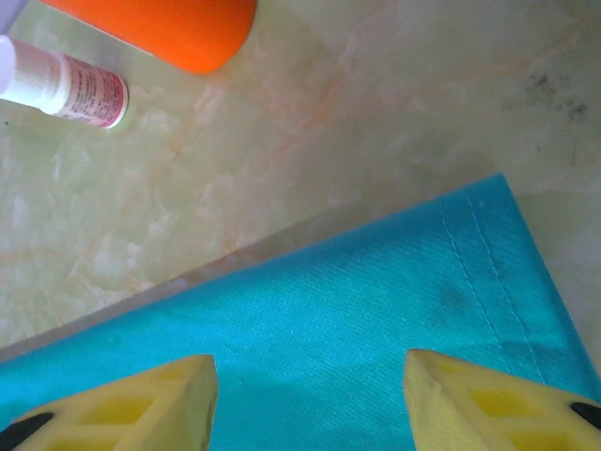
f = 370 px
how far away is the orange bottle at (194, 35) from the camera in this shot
In this image, the depth of the orange bottle at (194, 35) is roughly 13.6 centimeters.
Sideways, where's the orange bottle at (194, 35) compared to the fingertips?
In the left-right direction, the orange bottle at (194, 35) is displaced from the claw by 4.2 centimeters left.
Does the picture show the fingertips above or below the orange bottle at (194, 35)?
In the picture, the fingertips are below the orange bottle at (194, 35).
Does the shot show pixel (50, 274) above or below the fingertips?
Pixel (50, 274) appears above the fingertips in the shot.
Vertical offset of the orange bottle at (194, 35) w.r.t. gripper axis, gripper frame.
Aligning the fingers with the orange bottle at (194, 35), as seen in the wrist camera, takes a vertical move of 8.0 centimeters up.
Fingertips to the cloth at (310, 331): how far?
Distance from the claw tips to the cloth at (310, 331) is estimated at 4.1 centimeters.
